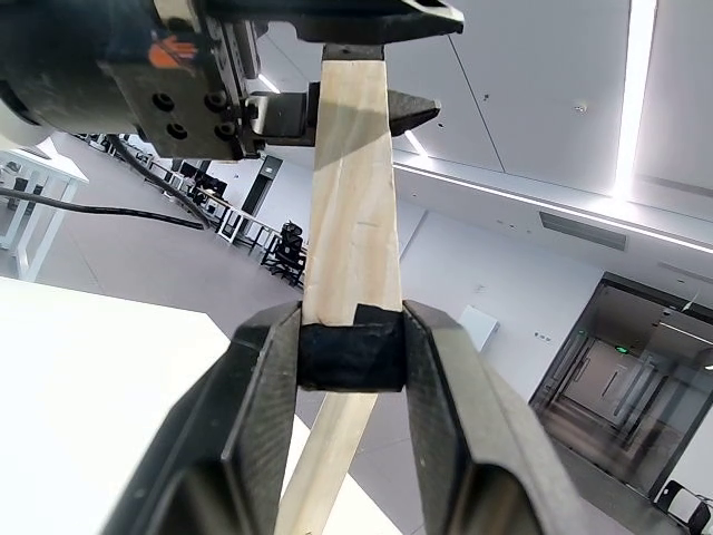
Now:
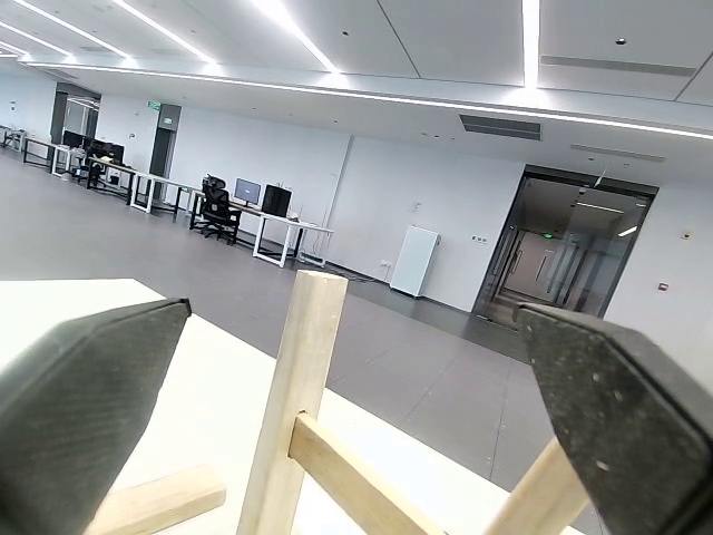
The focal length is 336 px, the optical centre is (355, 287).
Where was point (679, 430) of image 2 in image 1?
on the gripper
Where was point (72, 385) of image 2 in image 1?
on the gripper
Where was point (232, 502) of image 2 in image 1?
out of view
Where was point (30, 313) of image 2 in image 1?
[112, 336]
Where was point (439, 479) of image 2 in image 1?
out of view
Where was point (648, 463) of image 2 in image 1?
on the gripper
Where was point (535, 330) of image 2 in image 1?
on the gripper
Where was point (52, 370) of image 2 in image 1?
on the gripper
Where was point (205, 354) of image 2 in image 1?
hidden
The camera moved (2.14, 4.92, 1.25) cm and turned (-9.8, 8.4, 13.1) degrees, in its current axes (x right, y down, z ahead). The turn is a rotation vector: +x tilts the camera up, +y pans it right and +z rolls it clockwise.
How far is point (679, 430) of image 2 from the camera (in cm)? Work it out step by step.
Same point in image 1: it moves with the camera, so can't triangulate
Depth by eye ~ 4.7 cm
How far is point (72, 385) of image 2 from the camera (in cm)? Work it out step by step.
Same point in image 1: it moves with the camera, so can't triangulate
Depth by eye ~ 5.4 cm
